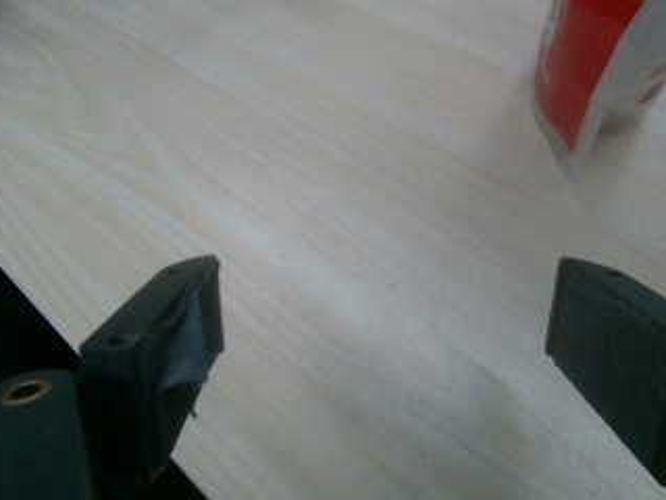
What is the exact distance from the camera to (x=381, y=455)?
0.12 m

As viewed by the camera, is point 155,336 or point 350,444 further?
point 350,444

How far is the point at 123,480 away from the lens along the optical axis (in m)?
0.07

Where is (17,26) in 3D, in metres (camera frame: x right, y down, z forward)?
(-0.171, -0.121, 0.247)

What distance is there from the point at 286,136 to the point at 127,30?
0.392 ft

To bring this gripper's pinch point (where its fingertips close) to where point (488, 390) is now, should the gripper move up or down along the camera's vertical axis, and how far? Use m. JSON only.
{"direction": "down", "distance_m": 0.032}

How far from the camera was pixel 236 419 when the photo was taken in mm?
127

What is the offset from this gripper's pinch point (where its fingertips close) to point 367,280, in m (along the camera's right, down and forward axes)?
(0.000, 0.003, 0.033)

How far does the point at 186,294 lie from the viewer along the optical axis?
0.08m

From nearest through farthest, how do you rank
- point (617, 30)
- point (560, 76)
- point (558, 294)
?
1. point (558, 294)
2. point (617, 30)
3. point (560, 76)

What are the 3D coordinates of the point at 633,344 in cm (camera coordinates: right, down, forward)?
(4.9, 1.5, 7.1)

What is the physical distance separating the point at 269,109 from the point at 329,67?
0.04m

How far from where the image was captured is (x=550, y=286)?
138 millimetres

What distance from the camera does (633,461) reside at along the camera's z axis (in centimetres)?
11.1

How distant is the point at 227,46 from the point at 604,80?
163 mm

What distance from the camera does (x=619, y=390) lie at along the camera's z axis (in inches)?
2.97

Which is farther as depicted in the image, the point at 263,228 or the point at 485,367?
the point at 263,228

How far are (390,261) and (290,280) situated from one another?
0.03 metres

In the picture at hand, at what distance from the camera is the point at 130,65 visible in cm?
21.7

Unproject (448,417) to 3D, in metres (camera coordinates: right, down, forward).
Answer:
(0.031, 0.045, 0.121)

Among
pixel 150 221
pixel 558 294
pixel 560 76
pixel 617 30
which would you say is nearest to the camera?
pixel 558 294

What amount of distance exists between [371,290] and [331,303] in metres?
0.01

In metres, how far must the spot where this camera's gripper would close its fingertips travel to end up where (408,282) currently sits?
0.03

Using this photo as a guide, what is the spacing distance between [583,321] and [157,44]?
0.735ft

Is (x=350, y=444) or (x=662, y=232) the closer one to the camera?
(x=350, y=444)

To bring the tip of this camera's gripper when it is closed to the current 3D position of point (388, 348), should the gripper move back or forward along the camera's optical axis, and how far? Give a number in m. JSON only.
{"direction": "forward", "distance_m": 0.020}

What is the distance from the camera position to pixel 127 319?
6.9 centimetres
